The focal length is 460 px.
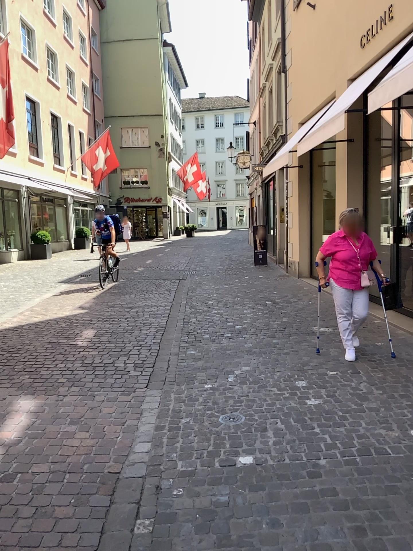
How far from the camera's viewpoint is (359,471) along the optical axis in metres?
2.65

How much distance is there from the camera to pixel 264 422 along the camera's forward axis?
3350 mm

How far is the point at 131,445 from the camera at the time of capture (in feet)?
10.2

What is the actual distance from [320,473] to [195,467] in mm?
743

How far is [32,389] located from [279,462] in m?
2.32

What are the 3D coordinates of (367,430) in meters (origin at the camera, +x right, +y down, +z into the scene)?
(1.09, 1.06, 3.11)

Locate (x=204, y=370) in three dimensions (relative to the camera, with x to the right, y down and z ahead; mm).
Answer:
(-30, 948, 4516)

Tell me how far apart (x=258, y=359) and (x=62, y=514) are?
2.71 metres

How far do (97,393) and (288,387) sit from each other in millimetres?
1652

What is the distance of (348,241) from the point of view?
4.60 m

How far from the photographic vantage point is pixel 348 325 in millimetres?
4656

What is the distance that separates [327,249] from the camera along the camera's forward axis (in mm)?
4648

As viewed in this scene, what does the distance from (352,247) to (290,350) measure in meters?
1.28

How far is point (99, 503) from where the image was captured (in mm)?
2475

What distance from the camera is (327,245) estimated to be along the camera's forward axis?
4672 millimetres

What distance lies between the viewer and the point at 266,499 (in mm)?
2459

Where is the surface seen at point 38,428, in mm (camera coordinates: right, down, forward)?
(-1219, 1116, 3314)

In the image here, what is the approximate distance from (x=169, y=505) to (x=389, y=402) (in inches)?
76.7
